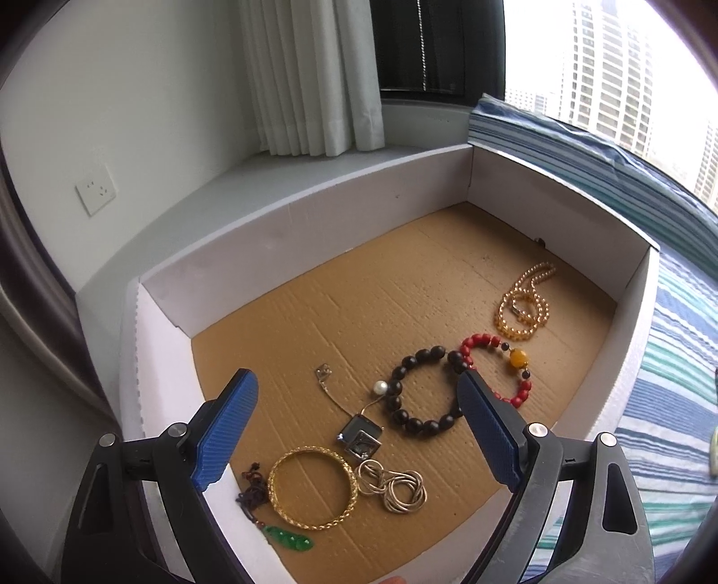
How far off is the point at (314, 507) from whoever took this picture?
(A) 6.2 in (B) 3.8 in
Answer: A
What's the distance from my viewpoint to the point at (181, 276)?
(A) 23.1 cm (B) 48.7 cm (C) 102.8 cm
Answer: A
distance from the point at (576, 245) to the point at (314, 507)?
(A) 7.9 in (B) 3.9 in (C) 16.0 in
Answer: C
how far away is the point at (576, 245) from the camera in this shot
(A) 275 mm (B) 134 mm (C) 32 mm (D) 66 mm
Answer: A
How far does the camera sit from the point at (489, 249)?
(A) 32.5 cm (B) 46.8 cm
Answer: A
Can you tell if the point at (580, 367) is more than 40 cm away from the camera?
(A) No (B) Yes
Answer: A
